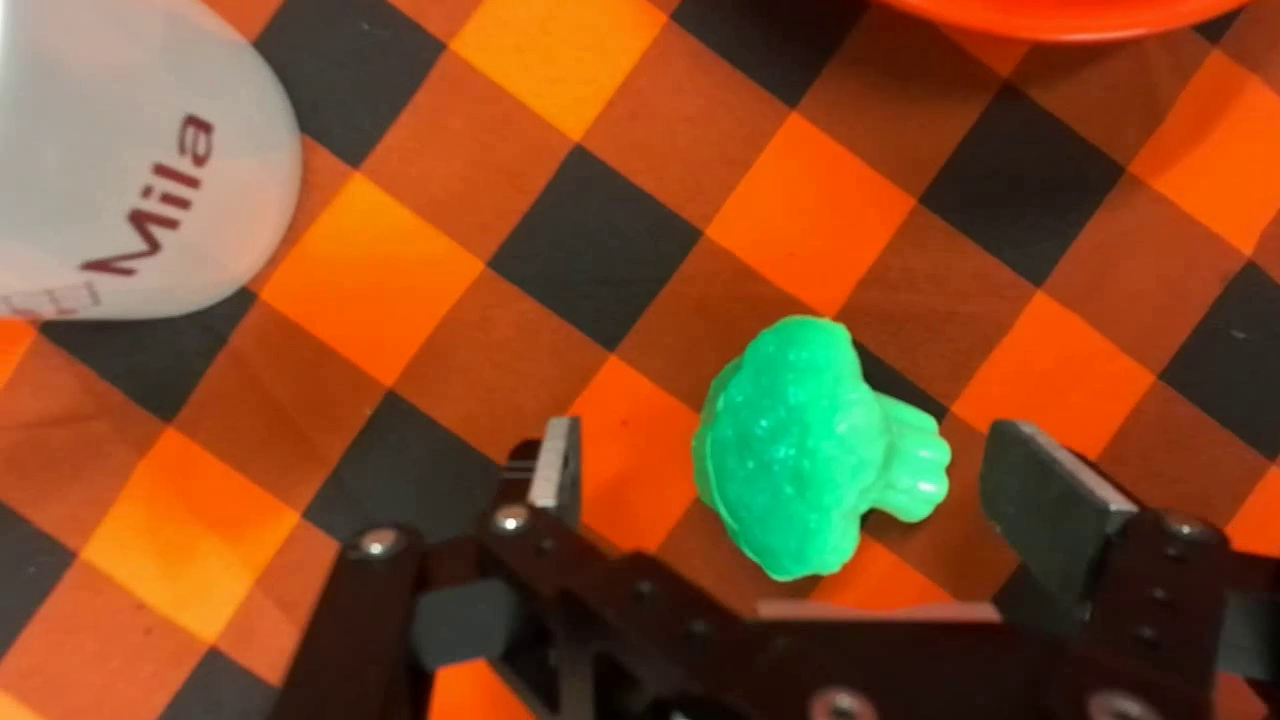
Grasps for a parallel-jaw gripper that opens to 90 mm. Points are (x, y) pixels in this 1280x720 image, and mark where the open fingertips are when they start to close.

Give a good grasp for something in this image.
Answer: [[717, 585], [884, 321]]

